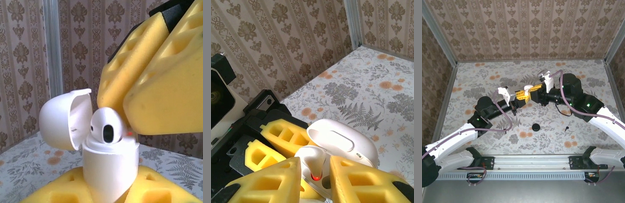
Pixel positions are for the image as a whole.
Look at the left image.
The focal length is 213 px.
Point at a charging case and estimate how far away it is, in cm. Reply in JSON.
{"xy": [108, 171], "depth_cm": 6.9}
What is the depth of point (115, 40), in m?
0.731
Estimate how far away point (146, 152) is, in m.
0.688
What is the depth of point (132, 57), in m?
0.099
